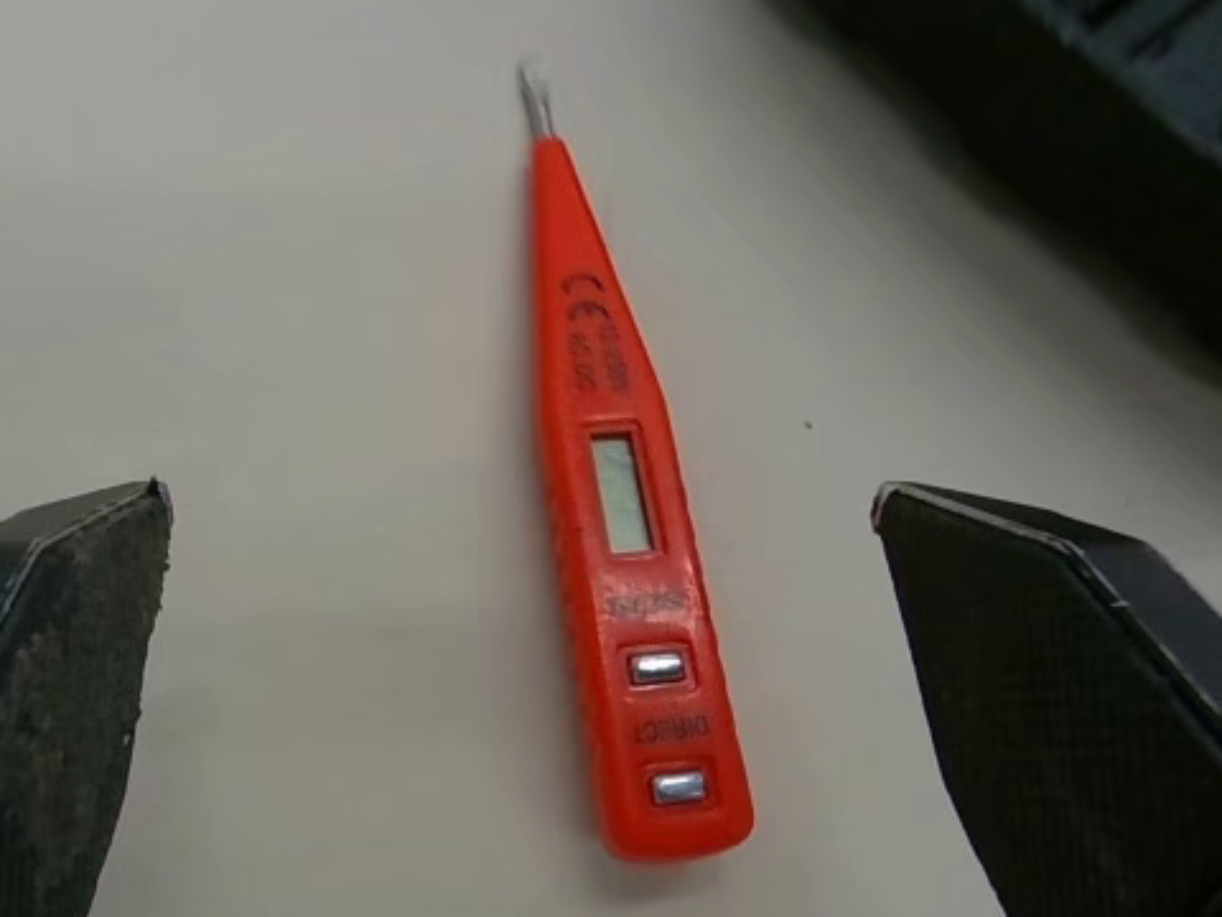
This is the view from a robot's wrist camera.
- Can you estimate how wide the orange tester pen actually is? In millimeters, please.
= 19
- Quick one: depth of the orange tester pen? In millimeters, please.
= 133
